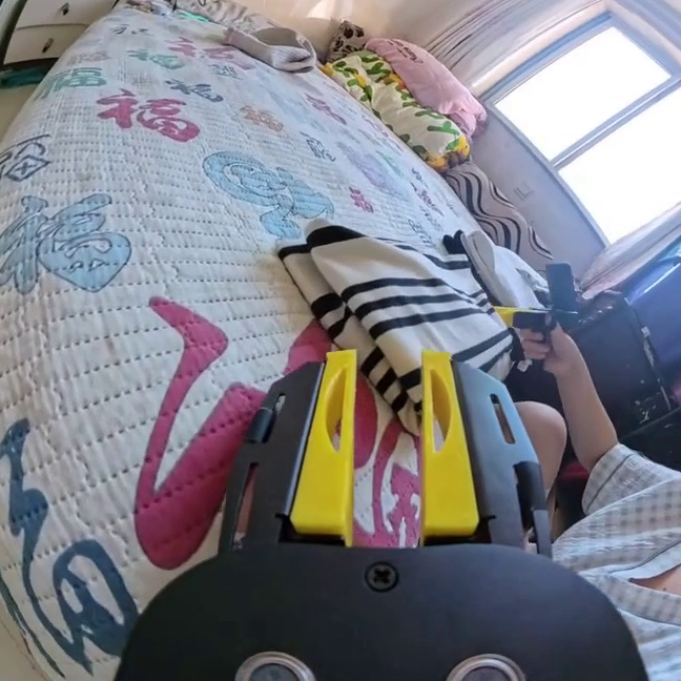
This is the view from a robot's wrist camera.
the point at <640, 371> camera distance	760 millimetres
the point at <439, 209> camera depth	750 millimetres
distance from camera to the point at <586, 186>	1279 millimetres
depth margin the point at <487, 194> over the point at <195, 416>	1203 millimetres
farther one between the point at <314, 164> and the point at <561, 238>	The point at <561, 238>
